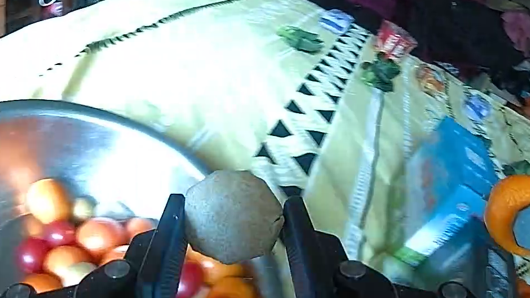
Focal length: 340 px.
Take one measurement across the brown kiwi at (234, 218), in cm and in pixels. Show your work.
Actual size ≈ 3.2 cm
Opposite edges: (232, 170), (236, 264)
Size in the image = √((236 - 232)² + (264 - 170)²) = 94 px
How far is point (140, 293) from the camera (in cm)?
7.0
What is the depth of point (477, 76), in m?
1.312
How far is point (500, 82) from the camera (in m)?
1.278
